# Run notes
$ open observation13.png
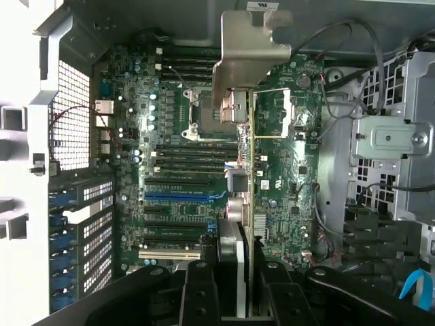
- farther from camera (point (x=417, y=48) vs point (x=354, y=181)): point (x=354, y=181)
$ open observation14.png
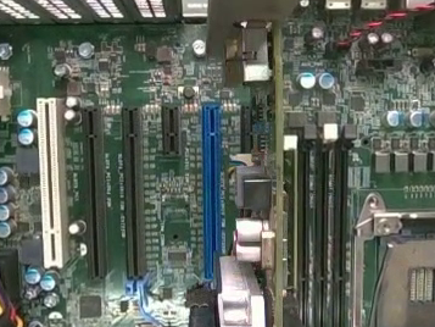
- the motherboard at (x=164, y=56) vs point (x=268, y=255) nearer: point (x=268, y=255)
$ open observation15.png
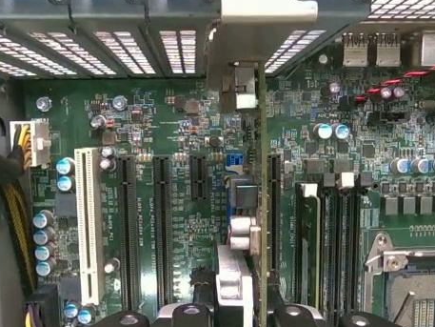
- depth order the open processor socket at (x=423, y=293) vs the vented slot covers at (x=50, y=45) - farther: the open processor socket
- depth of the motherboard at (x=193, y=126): 21.2 centimetres
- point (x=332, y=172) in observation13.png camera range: 39.6 centimetres
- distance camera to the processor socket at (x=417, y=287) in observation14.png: 26.7 centimetres
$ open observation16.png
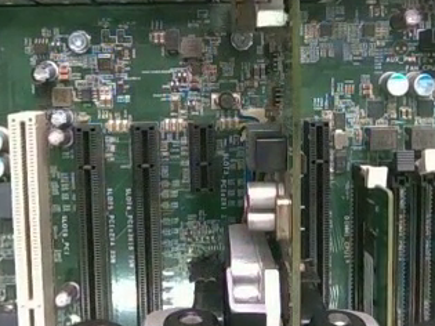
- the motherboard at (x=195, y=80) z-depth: 19.7 centimetres
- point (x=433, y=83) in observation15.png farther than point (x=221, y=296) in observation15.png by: 9.5 centimetres
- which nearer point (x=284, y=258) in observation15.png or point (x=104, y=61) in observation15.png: point (x=104, y=61) in observation15.png
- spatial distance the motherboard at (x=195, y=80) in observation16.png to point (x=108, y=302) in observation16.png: 8.8 centimetres
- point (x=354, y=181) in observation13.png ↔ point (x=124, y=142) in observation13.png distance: 33.8 centimetres
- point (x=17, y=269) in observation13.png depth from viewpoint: 40.0 centimetres
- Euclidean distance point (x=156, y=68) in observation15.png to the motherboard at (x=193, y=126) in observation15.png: 4.4 centimetres
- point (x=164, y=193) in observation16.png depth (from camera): 20.2 centimetres
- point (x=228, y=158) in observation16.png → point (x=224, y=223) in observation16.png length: 2.4 centimetres
